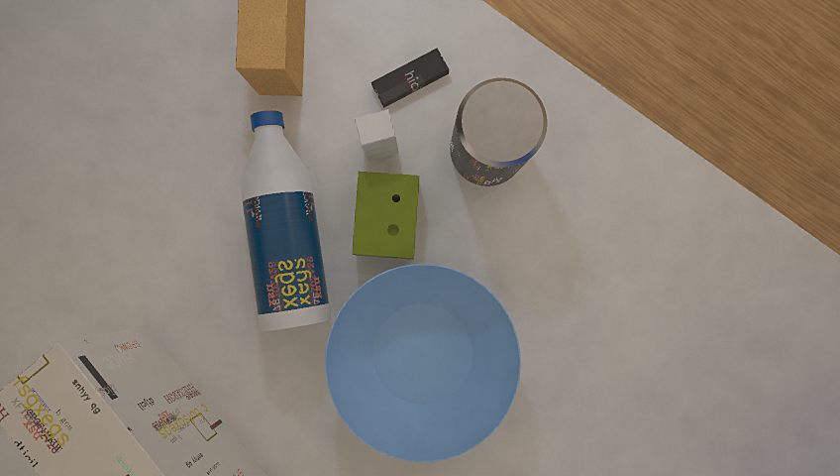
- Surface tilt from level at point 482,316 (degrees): 49 deg
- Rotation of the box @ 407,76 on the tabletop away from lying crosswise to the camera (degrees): 28 deg
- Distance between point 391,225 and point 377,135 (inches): 3.4 in
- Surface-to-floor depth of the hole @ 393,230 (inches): 0.2 in
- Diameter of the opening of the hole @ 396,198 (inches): 0.3 in
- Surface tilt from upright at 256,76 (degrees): 0 deg
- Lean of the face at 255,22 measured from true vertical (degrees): 90 deg
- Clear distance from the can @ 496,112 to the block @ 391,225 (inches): 1.5 in
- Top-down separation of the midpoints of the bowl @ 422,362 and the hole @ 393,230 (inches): 4.7 in
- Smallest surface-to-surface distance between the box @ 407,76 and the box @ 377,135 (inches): 0.9 in
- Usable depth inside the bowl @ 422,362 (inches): 2.0 in
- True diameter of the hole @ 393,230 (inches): 0.4 in
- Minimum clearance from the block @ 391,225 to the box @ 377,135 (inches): 0.7 in
